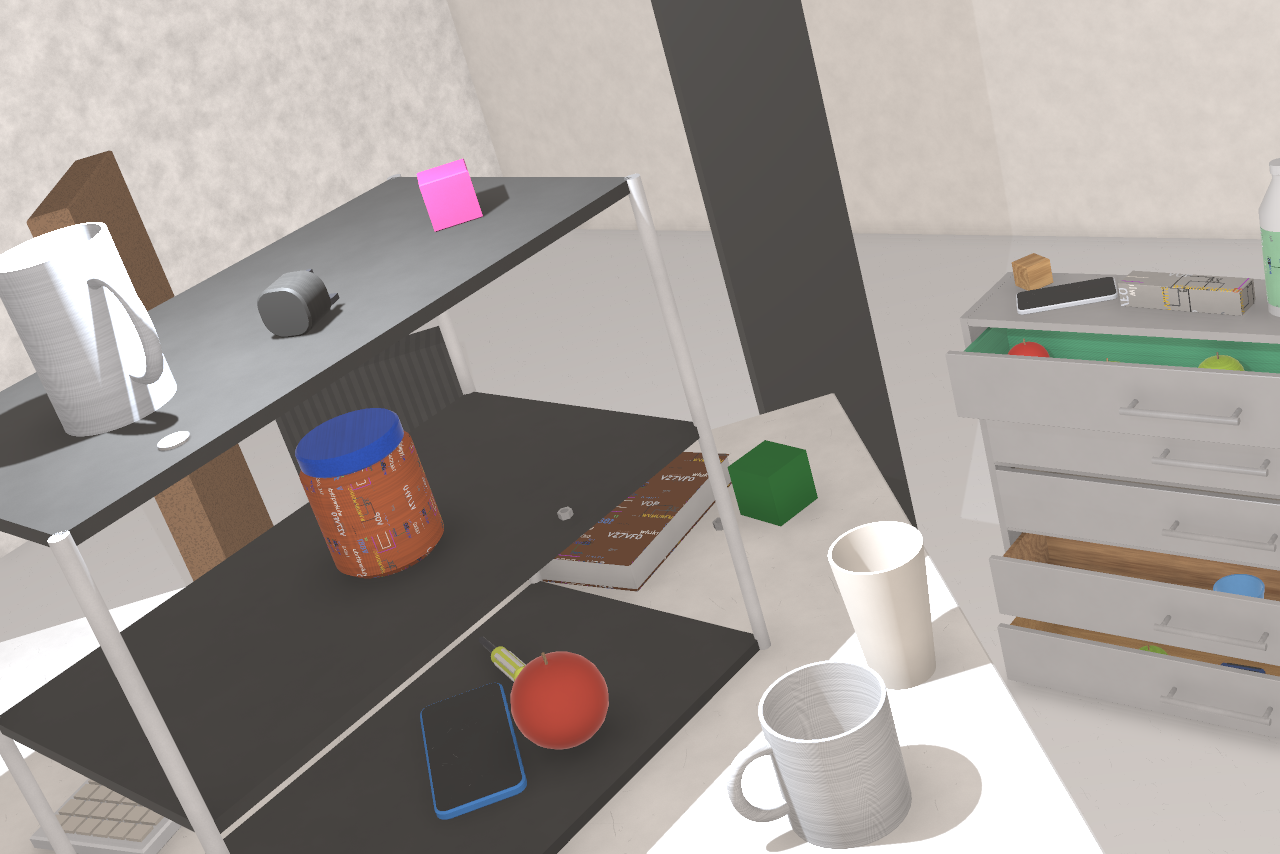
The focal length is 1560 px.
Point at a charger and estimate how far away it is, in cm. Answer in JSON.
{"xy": [295, 303], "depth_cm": 98.6}
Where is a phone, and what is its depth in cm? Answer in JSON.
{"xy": [471, 751], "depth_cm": 123.8}
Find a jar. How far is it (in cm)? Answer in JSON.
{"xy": [369, 493], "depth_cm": 108.3}
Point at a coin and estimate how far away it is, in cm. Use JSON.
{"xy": [173, 440], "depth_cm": 89.2}
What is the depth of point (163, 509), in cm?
318.2
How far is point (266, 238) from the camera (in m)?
4.817
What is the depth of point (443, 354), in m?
3.904
